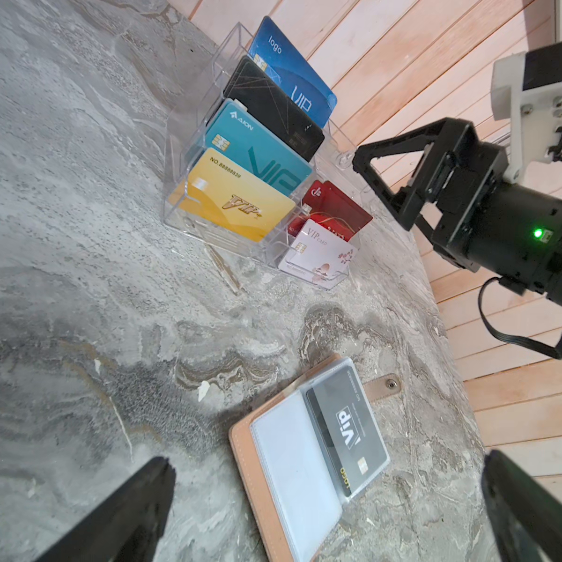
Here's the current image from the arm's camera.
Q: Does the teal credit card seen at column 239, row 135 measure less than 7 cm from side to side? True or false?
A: true
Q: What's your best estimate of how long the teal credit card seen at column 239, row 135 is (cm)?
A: 8.0 cm
